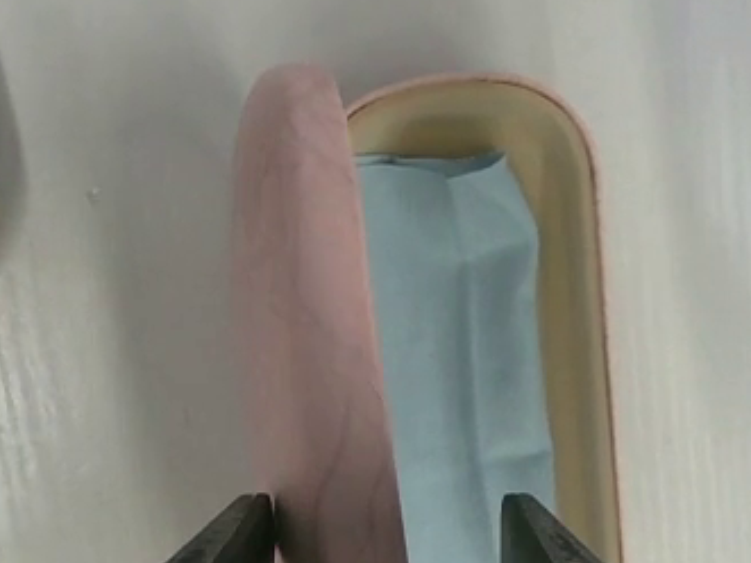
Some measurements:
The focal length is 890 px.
Only counting the approach direction, the half-open pink case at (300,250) is forward of the fingertip plane by two centimetres.
The lateral correction needed for the pale blue cloth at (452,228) is to the right.
The sideways correction needed to align the end effector with the half-open pink case is one centimetre to the left.
Measured along the approach axis, the fingertips are short of the pale blue cloth by seven centimetres.
